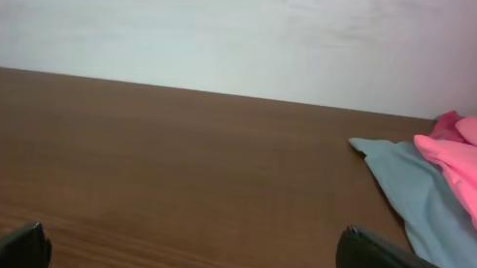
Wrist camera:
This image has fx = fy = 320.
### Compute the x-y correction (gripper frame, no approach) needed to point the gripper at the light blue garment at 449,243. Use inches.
right 9.7, then down 6.3

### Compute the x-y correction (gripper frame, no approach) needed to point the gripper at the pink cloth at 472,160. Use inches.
right 13.5, then down 5.1

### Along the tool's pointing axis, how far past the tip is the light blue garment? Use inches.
6.2

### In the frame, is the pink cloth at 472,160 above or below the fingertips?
above

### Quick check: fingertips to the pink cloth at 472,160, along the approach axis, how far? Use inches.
10.3

